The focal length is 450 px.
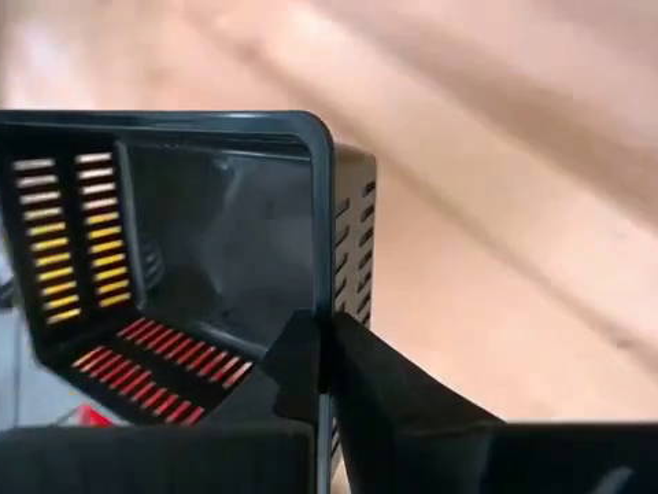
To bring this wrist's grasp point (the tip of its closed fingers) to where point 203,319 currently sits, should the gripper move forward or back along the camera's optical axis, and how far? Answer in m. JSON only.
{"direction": "forward", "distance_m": 0.094}

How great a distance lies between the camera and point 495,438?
1.53 inches

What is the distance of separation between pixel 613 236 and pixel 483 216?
0.052 m

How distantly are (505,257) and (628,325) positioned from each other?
0.055m

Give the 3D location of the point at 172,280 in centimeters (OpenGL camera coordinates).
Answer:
(-7.5, -1.6, -20.6)

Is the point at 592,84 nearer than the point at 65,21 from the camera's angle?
Yes

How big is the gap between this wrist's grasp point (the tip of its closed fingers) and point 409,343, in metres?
0.163

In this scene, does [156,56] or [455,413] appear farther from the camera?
[156,56]

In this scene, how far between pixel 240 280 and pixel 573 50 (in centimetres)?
16.1

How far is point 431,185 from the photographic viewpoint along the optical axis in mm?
229

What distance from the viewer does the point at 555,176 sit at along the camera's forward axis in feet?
0.644

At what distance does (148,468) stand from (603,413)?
0.762ft

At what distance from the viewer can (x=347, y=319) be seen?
0.095 m

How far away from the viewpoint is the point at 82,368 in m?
0.181

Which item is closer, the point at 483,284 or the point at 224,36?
the point at 483,284

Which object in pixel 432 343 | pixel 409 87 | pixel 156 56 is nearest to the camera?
pixel 409 87

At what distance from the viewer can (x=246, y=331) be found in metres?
0.193

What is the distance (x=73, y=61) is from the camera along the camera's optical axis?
0.388 m

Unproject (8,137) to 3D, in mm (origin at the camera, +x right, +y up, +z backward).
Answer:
(-123, 42, -160)

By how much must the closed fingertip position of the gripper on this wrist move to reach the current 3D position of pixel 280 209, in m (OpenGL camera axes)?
(-0.019, 0.034, -0.054)

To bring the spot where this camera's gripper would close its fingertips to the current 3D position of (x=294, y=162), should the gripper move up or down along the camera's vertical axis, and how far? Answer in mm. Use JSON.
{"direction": "up", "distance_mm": 49}

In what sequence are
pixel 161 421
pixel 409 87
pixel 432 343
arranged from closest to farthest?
pixel 161 421 < pixel 409 87 < pixel 432 343

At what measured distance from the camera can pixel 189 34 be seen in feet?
0.974

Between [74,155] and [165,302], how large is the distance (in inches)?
3.10

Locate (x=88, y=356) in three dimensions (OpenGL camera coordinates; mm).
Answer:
(-107, -49, -189)

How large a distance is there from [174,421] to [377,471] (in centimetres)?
11.2

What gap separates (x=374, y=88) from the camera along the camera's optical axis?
0.760ft
